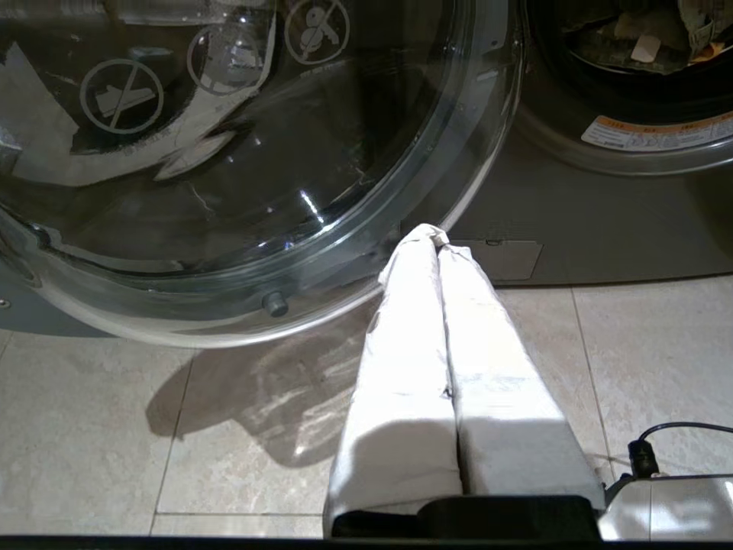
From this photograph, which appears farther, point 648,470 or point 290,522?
point 290,522

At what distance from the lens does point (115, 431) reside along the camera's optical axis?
0.816 m

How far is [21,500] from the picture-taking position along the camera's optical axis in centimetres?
76.6

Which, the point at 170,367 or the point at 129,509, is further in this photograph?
the point at 170,367

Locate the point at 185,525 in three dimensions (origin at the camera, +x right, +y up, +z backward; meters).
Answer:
(-0.264, -0.366, -0.730)

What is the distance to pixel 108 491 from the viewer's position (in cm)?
76.4

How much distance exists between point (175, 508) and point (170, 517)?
14 millimetres

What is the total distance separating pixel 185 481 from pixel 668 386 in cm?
78.7

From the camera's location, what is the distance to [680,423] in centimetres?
75.4

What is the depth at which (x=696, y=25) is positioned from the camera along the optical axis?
613 millimetres

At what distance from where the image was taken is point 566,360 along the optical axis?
0.829 m

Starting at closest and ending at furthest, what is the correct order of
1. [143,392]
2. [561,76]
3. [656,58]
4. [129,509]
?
[561,76]
[656,58]
[129,509]
[143,392]

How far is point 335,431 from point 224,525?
20.6 cm

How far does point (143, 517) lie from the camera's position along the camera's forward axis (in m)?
0.739

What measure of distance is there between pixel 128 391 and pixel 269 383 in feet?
0.785

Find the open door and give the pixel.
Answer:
(208,153)

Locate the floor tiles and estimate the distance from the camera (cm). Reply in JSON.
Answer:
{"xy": [92, 428], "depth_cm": 82.2}

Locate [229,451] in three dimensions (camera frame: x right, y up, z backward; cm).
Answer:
(-21.4, -27.6, -78.7)

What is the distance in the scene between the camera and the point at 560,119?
2.037 feet
